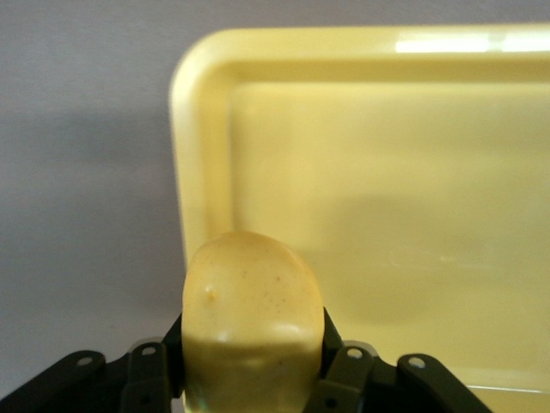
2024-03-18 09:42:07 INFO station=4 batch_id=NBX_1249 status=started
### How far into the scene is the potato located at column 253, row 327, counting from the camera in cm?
10.6 cm

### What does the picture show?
A black gripper holds a smooth, yellowish, potato-like object by a yellow tray on a grey surface.

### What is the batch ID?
NBX_1249

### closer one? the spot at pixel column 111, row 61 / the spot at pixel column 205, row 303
the spot at pixel column 205, row 303

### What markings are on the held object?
It has a few small brownish specks on its smooth skin.

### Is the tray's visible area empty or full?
The visible part of the tray's floor is empty, with nothing resting on it.

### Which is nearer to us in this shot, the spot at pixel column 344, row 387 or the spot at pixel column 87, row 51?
the spot at pixel column 344, row 387

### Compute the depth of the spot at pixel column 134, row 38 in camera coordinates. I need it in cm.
19.9 cm

